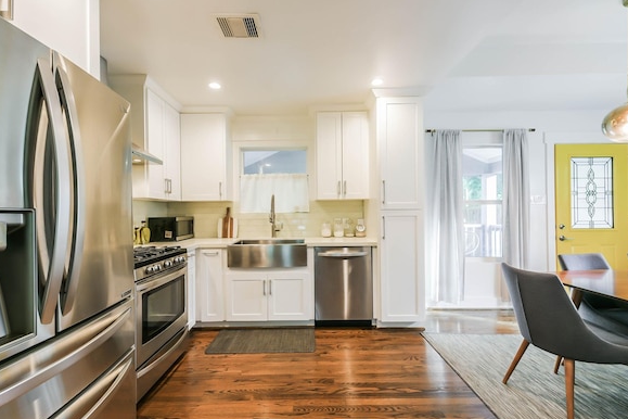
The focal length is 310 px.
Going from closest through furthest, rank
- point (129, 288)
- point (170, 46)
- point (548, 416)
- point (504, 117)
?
1. point (129, 288)
2. point (548, 416)
3. point (170, 46)
4. point (504, 117)

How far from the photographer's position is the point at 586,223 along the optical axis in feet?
13.7

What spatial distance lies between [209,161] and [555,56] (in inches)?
144

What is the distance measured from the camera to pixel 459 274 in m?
4.04

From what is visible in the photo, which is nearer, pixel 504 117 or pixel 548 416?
pixel 548 416

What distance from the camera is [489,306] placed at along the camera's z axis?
160 inches

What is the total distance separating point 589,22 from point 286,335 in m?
3.77

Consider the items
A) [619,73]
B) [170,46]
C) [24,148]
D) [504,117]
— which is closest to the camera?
[24,148]

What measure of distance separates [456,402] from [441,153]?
2954 millimetres

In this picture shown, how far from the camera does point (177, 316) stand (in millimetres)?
2565

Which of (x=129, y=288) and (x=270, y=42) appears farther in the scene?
(x=270, y=42)

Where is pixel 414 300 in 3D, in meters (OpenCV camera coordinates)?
(1.07, 0.96, 3.28)

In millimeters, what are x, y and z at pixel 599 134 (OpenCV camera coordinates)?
(3783, -1000, 4172)

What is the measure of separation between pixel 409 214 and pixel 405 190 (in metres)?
0.26

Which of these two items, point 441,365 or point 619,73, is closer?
point 441,365

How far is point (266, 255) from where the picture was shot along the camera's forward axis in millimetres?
3232

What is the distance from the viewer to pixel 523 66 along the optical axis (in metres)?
2.93

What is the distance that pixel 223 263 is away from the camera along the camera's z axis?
10.7 ft

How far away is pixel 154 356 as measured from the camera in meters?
2.13

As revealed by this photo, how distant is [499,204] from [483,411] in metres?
2.97

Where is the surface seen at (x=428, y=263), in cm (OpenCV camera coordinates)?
(152, 72, 411)

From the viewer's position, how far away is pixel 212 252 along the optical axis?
3263mm

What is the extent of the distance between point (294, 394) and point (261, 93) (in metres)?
2.78
